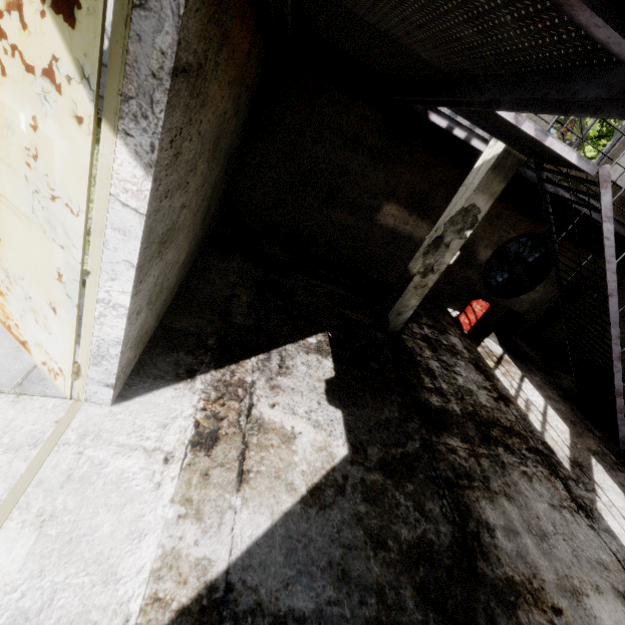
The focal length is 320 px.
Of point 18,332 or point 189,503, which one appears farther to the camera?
point 18,332

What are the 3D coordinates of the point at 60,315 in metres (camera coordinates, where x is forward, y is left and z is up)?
(2.69, 2.10, -0.03)

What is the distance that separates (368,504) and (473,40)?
433 cm

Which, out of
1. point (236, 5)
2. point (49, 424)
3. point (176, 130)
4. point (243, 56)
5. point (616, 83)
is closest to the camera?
point (616, 83)

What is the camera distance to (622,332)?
1160cm

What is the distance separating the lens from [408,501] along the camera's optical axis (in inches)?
152

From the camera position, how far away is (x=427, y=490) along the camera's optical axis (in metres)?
4.11

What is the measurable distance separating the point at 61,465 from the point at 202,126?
10.4 feet

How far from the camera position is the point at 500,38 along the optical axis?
6.77 ft

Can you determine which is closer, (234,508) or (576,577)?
(234,508)

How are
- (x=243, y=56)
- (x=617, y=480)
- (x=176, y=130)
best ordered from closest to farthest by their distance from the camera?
1. (x=176, y=130)
2. (x=243, y=56)
3. (x=617, y=480)

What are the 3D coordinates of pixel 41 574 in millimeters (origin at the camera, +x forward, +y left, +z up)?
(2154, 1797, -1738)

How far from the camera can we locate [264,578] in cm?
265

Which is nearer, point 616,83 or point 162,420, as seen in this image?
point 616,83

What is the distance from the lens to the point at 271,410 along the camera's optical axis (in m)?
4.04

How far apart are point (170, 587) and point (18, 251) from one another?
293 cm

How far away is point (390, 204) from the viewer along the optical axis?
27.8 feet

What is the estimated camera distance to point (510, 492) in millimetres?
4740

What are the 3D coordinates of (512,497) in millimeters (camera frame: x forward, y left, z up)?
(4674, -2905, -2684)

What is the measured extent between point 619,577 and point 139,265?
6.99m

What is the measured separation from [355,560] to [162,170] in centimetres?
374

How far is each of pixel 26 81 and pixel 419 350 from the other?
6.92m

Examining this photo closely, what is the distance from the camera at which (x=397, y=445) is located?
4.50 m
